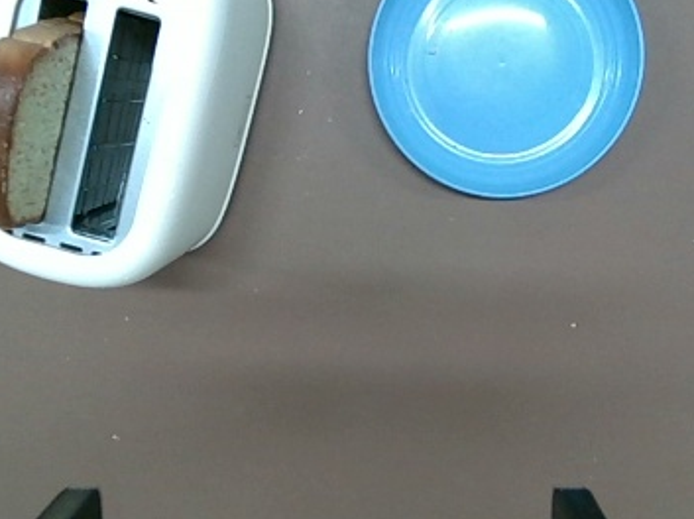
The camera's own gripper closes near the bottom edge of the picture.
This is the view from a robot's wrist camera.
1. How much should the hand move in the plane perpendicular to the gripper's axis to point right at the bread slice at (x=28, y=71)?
0.158 m left and 0.114 m up, then it's aligned.
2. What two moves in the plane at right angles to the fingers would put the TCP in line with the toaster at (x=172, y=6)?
Slide 0.102 m left and 0.154 m up.
